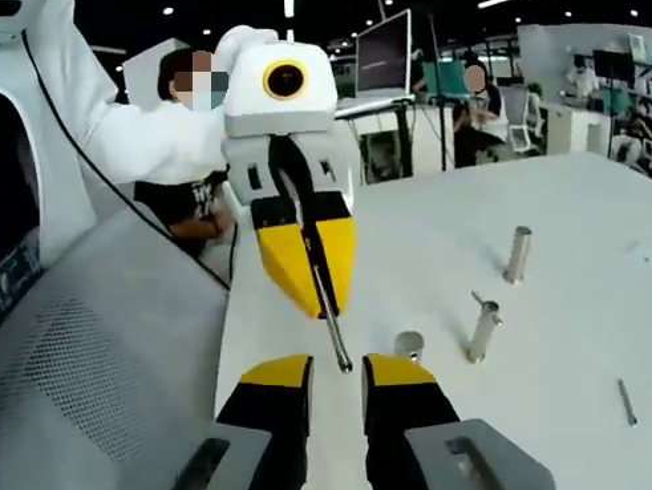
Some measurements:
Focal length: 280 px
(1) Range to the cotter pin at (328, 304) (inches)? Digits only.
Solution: 5.0
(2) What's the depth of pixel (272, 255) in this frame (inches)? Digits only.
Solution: 5.1
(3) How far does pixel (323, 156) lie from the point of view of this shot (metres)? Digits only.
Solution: 0.176
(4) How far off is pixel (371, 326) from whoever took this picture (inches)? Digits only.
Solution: 10.4
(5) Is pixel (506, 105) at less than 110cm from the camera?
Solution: no
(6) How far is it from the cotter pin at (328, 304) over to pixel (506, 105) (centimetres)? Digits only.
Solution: 283.2
